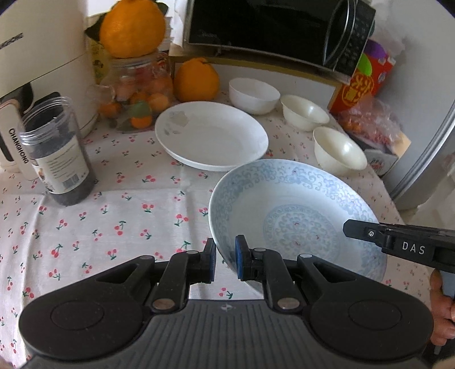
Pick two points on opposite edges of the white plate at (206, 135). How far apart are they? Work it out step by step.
Actual size ≈ 17.0 cm
Opposite edges: (155, 131), (268, 141)
Apparent size = √((268 − 155)² + (141 − 131)²) = 113 px
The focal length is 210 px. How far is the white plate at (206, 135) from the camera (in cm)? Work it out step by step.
Distance from the camera = focal length × actual size / apparent size = 210 × 17.0 / 113 = 31.6 cm
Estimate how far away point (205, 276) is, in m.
0.099
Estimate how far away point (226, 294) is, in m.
0.189
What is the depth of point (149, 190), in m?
0.251
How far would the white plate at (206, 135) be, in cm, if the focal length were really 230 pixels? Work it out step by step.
Distance from the camera = focal length × actual size / apparent size = 230 × 17.0 / 113 = 34.6 cm
